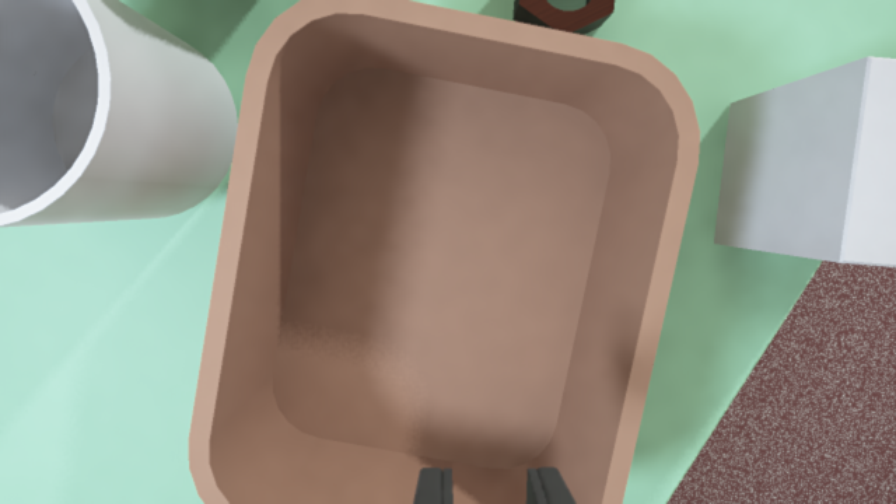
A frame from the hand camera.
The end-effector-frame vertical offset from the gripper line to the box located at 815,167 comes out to 75 mm up.
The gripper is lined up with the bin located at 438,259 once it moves 11 mm to the left and 33 mm up.
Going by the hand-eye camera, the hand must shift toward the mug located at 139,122 up.
